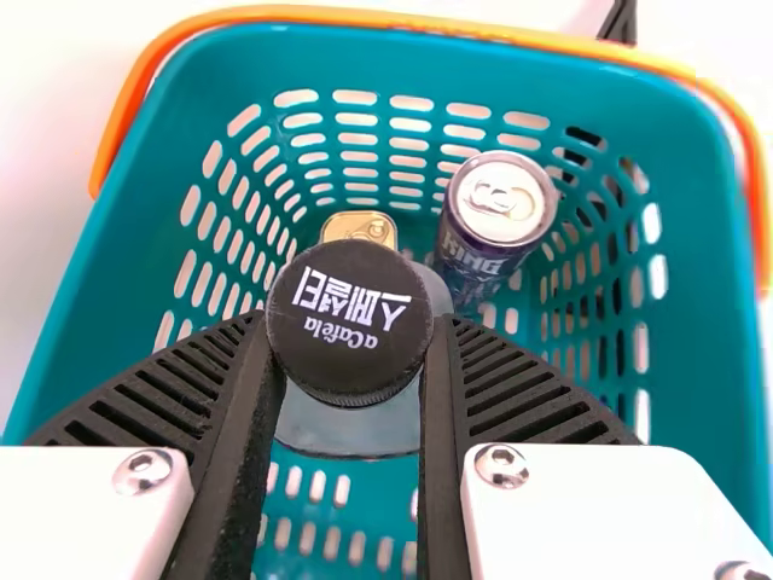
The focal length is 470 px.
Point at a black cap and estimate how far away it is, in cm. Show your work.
Position in the image: (347, 308)
Edge pixels: (349, 239), (349, 406)
Size in pixels = 406 - 239 = 167 px
Physical size ≈ 4.0 cm
Depth = focal length · physical size / size in pixels = 470 · 4.0 / 167 = 11.3 cm
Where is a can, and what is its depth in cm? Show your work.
Position in the image: (500, 206)
Edge pixels: (445, 192), (523, 260)
Size in pixels = √((523 - 445)² + (260 - 192)²) = 103 px
Physical size ≈ 5.3 cm
Depth = focal length · physical size / size in pixels = 470 · 5.3 / 103 = 24.2 cm
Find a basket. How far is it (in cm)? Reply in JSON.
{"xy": [278, 123], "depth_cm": 28.7}
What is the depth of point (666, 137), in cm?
22.7
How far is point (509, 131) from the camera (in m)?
0.28
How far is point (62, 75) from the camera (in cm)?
36.2
